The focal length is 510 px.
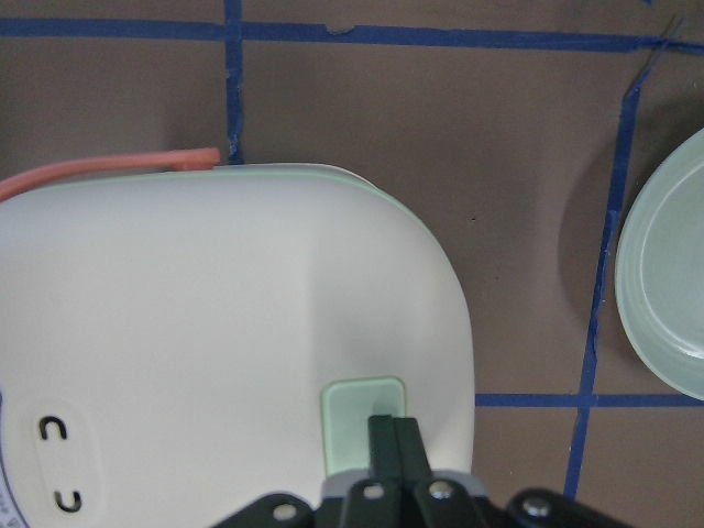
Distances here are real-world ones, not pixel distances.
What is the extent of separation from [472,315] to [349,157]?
133 mm

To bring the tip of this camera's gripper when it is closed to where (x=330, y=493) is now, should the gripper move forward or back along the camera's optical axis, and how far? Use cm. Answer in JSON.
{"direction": "back", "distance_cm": 3.6}

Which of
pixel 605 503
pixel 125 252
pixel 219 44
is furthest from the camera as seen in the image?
pixel 605 503

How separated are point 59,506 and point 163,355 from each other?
74mm

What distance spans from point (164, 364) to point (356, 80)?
0.670 feet

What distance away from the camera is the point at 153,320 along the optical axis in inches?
6.74

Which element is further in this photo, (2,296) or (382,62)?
(382,62)

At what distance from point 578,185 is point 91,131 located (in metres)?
0.30

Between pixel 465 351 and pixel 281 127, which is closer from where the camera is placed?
pixel 465 351

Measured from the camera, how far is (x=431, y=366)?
175mm

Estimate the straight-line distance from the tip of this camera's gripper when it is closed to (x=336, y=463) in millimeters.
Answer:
23

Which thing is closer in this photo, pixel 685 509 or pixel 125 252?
pixel 125 252

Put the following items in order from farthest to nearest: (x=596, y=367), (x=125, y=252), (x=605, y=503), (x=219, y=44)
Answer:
(x=605, y=503)
(x=596, y=367)
(x=219, y=44)
(x=125, y=252)

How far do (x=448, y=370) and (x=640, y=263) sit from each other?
21.0 centimetres

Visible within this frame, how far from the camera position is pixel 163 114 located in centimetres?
30.5

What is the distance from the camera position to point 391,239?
171mm

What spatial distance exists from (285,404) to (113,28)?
0.25 meters

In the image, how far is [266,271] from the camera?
168 millimetres

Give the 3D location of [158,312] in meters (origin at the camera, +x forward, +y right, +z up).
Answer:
(0.171, -0.067, -0.018)

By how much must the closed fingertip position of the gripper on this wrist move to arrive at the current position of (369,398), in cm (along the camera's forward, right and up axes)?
(0.9, -0.7, 1.4)

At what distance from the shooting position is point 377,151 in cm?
31.4

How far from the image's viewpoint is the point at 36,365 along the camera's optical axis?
0.17 m

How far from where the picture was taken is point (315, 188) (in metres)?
0.17

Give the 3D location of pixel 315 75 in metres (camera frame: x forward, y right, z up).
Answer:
(0.303, -0.026, 0.110)

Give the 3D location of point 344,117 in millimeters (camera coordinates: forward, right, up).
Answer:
(309, -8, 87)

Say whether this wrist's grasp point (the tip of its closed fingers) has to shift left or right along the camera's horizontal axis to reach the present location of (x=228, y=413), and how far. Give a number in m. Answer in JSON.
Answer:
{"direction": "left", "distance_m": 0.056}

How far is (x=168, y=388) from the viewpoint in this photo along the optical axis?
0.18 m
